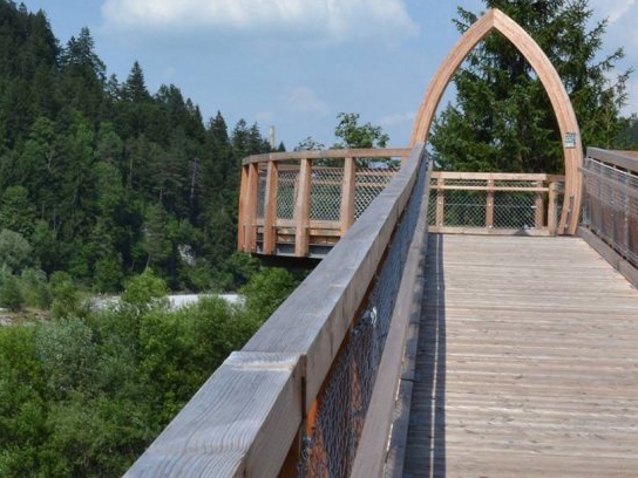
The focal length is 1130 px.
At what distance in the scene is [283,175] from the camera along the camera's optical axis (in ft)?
51.6

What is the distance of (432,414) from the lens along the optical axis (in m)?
5.87

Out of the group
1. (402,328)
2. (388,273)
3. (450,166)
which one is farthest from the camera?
(450,166)

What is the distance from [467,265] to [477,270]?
391 mm

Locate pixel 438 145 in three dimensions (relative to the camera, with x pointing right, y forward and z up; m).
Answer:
(2.96, 28.72, 2.35)

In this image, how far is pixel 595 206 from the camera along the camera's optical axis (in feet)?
48.5

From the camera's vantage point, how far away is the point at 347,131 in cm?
3088

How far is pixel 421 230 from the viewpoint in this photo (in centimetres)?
921

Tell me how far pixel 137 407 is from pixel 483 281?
28.5 m

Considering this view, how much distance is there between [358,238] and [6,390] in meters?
34.0

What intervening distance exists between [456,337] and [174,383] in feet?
110

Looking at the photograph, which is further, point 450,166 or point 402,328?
point 450,166

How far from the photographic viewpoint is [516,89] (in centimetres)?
2724

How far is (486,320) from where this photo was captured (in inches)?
345

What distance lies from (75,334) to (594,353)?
3330 cm

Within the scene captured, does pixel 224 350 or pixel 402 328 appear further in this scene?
pixel 224 350

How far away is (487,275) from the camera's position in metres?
11.3

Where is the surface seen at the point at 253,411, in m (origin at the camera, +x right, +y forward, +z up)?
(-0.09, 1.50, -0.23)

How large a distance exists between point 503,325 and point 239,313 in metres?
35.4

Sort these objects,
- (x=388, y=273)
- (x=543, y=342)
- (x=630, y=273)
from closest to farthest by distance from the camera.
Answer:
(x=388, y=273) → (x=543, y=342) → (x=630, y=273)

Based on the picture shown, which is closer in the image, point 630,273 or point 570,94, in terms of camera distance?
point 630,273

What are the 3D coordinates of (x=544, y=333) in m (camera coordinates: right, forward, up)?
(1.59, 8.35, -0.66)

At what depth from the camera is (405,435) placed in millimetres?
5346
